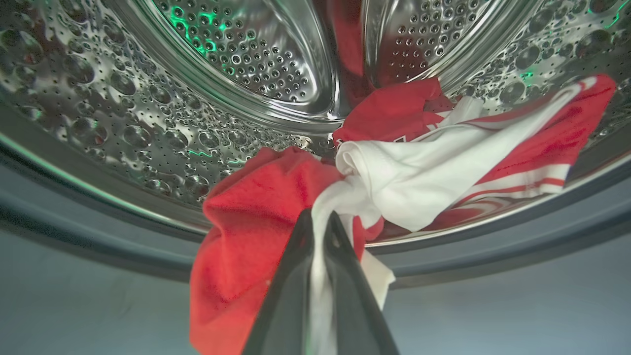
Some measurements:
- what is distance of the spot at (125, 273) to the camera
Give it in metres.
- I'd estimate 0.114 metres.
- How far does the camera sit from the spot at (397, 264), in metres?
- I'd say 0.151 metres.
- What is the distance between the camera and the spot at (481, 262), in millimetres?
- Maybe 130 millimetres.
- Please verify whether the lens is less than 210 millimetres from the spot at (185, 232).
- Yes
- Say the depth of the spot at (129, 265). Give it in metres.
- I'd say 0.116 metres.
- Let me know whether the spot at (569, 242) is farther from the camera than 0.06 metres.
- Yes
